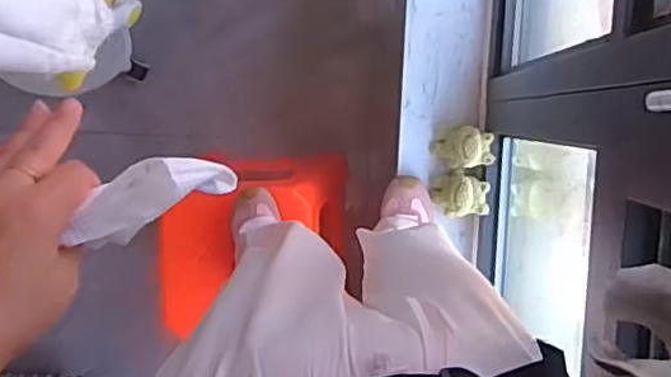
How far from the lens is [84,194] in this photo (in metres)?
0.361

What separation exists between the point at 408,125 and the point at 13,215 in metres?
0.993

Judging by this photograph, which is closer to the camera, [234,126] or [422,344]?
[422,344]

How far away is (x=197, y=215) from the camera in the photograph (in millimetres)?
1307

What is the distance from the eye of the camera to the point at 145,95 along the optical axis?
1.733 m

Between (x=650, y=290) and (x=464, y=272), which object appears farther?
(x=464, y=272)

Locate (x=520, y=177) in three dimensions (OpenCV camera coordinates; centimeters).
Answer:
(31.9, -2.0, 122.2)

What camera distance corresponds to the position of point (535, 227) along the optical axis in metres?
1.253

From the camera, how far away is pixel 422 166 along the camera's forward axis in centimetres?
127.9

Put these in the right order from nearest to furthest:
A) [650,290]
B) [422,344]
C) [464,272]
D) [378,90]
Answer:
[650,290], [422,344], [464,272], [378,90]

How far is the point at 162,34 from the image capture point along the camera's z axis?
67.46 inches

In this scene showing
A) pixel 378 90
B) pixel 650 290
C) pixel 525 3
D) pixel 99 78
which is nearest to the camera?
pixel 650 290

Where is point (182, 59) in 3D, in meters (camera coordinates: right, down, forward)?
(-0.378, -0.320, 1.751)

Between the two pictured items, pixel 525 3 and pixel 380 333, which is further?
pixel 525 3

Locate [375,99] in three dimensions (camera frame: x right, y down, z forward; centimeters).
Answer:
(10.4, -23.0, 183.2)

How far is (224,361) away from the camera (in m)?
0.516

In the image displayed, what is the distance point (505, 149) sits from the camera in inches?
47.72

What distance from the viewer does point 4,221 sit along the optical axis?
0.325 metres

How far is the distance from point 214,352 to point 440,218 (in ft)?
2.517

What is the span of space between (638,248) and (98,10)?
1.409ft

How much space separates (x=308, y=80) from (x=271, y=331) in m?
1.373

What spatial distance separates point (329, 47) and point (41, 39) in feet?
4.953

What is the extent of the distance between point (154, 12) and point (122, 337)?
815mm
